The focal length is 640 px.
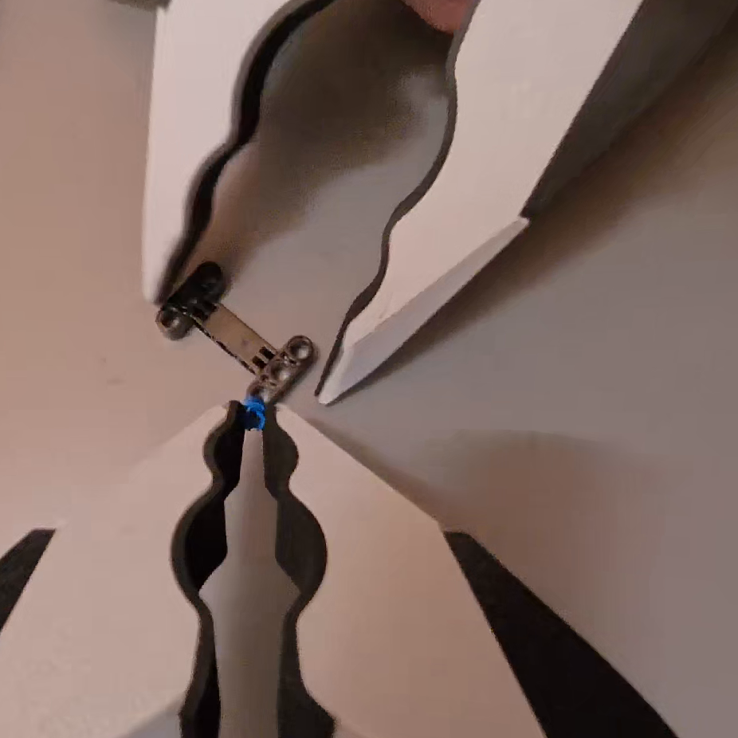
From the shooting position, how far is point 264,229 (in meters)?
0.19

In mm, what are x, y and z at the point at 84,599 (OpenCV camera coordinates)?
(-38, 30, 75)

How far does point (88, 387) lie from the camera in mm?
169

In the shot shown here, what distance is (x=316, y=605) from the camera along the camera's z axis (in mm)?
80

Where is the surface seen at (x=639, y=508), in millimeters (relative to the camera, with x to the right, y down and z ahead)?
(68, 39, 181)

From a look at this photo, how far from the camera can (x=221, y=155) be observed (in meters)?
0.15

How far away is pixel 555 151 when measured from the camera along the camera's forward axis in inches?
5.48

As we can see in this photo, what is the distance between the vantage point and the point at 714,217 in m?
0.21

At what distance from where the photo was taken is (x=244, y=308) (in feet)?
0.60

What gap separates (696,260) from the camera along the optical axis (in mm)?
204

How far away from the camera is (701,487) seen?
0.18 m
